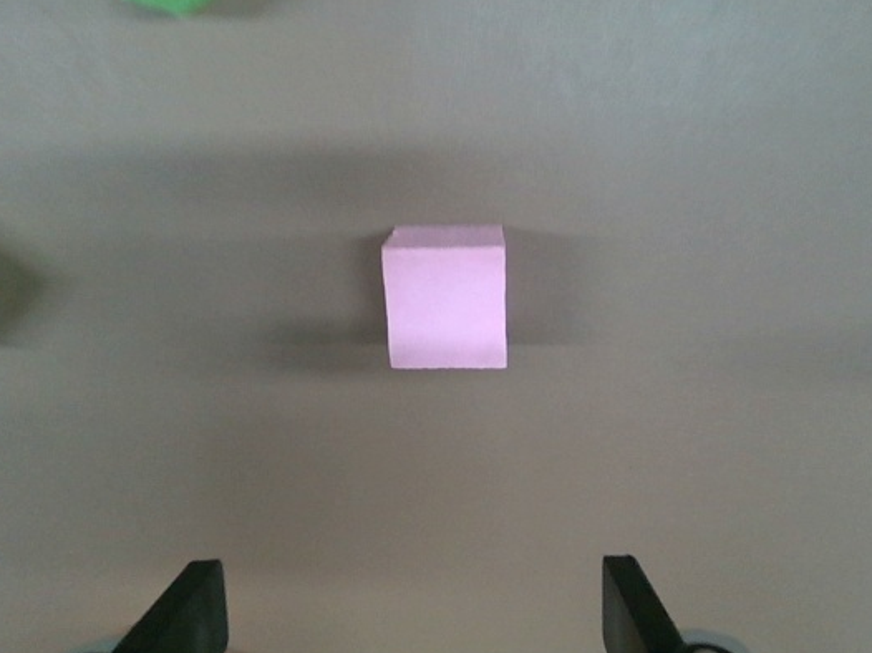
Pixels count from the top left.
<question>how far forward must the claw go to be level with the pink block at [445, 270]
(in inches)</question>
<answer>6.1</answer>
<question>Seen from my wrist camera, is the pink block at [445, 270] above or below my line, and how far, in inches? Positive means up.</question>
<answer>2.8</answer>
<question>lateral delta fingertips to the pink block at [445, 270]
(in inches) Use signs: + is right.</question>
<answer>0.2</answer>
